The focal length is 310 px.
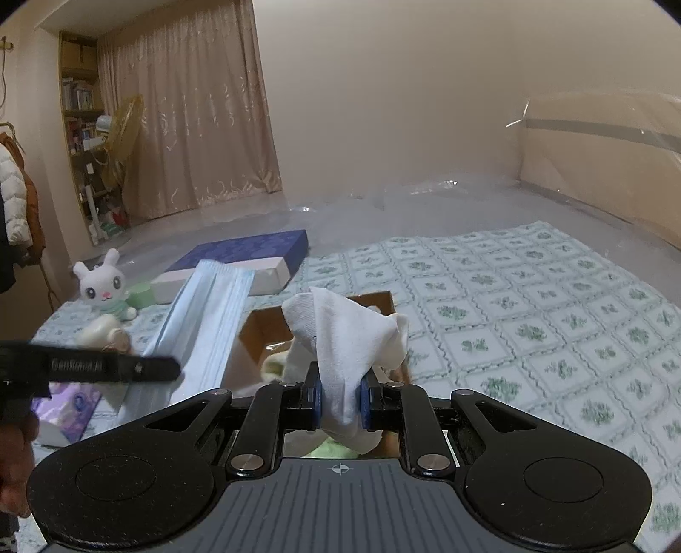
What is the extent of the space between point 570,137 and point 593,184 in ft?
0.784

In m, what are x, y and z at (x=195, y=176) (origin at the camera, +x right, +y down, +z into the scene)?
(-1.010, -0.818, 1.958)

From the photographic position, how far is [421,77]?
45.54 inches

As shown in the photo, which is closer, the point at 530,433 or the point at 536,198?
the point at 530,433

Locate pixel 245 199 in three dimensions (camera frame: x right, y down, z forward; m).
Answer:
(-0.608, -0.612, 1.939)

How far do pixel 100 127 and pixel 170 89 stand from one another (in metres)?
0.617

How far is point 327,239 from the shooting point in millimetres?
892

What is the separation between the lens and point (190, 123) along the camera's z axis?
1.786 meters

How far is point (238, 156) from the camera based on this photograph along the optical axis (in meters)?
1.950

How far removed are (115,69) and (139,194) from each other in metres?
1.071

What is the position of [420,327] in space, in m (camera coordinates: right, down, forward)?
(0.119, 0.049, 0.458)

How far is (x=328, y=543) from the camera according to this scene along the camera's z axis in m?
0.036

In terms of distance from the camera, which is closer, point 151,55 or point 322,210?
point 322,210

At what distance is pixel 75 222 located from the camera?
146.9 centimetres

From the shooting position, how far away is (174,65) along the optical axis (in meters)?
1.571

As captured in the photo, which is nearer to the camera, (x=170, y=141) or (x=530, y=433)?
(x=530, y=433)

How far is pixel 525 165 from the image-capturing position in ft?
4.304

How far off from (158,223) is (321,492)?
2246 mm

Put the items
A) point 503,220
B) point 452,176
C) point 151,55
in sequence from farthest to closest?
point 151,55, point 452,176, point 503,220

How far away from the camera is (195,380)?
20.9 cm

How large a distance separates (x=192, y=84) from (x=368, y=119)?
1.378 meters

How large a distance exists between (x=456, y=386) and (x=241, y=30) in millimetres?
2328

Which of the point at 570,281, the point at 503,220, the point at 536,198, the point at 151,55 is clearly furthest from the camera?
the point at 151,55
